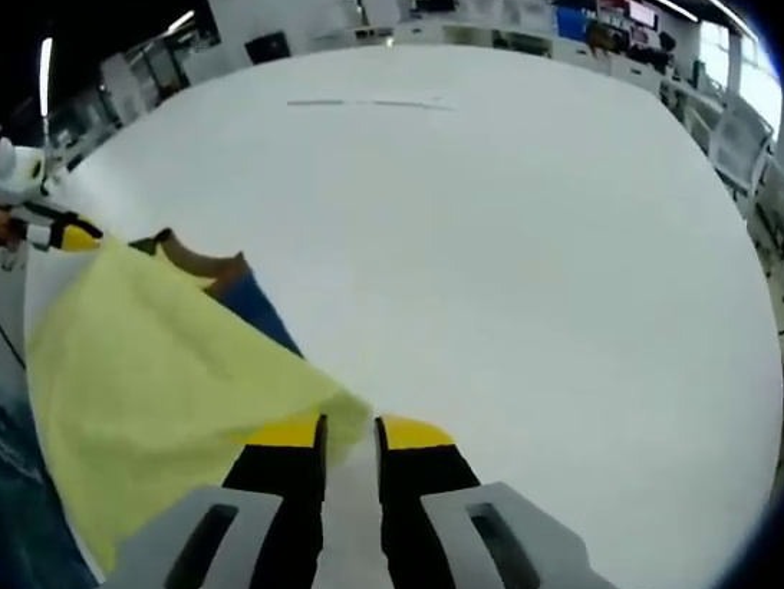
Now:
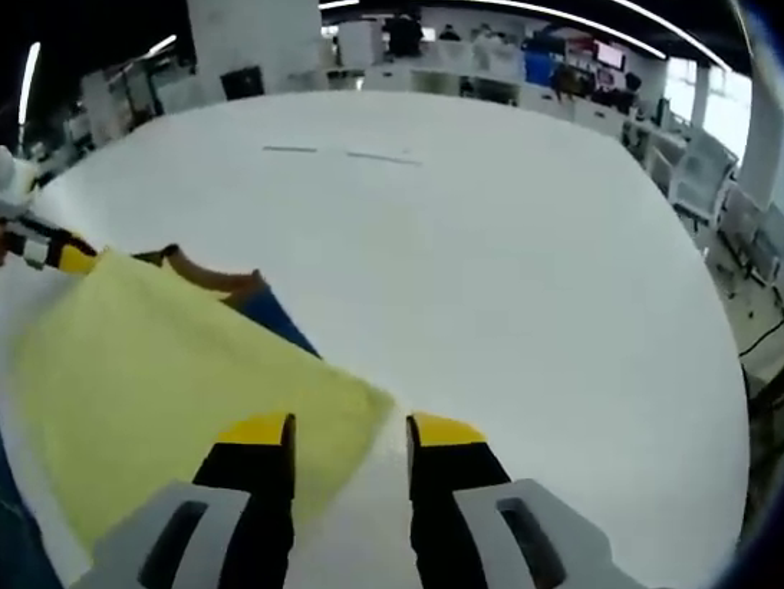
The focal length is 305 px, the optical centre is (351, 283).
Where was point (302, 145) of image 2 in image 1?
[327, 100]
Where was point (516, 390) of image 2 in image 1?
[552, 351]
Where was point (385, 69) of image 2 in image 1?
[414, 25]
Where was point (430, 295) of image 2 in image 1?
[459, 242]
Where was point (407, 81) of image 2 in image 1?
[437, 35]
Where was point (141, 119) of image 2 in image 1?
[167, 94]
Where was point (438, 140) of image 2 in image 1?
[469, 88]
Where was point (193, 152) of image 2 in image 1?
[218, 117]
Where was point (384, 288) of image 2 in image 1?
[409, 235]
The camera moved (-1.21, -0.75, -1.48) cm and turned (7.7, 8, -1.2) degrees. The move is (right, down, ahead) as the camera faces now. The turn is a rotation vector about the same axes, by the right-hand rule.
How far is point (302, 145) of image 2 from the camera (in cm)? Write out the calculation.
Match in image 1: (327, 100)
Lens distortion: too large to triangulate
Estimated depth ≈ 46.4 cm
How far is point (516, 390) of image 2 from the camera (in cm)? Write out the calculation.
Match in image 1: (552, 351)
Lens distortion: too large to triangulate
Estimated depth ≈ 14.3 cm
